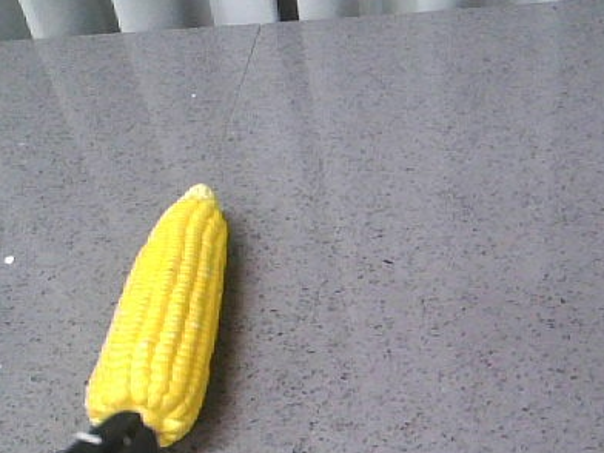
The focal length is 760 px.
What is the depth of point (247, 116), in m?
0.584
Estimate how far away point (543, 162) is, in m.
0.502
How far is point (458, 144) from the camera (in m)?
0.530
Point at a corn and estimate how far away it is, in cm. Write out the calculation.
Location: (154, 362)
Endpoints: (123, 295), (216, 326)
Span in pixels = √((216 - 123)² + (326 - 295)²) = 98 px
Actual span ≈ 4.6 cm
Depth = focal length · actual span / span in pixels = 760 · 4.6 / 98 = 35.7 cm
